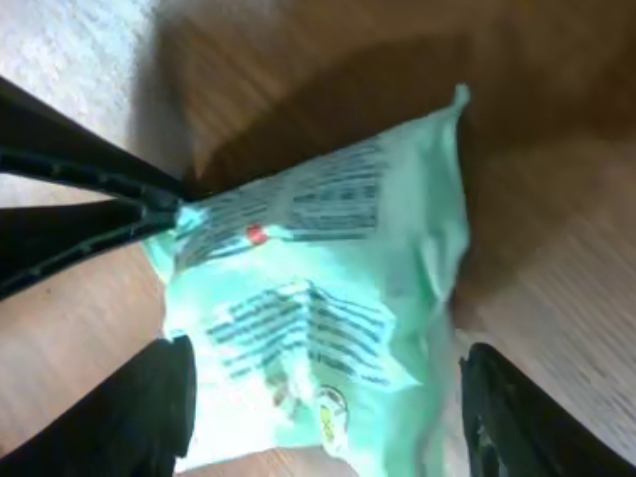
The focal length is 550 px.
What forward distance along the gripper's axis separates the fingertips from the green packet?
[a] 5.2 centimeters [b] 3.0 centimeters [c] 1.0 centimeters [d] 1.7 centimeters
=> b
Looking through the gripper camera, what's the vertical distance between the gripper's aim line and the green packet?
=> up 0.3 centimeters
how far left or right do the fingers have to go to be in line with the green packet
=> left 0.2 centimeters
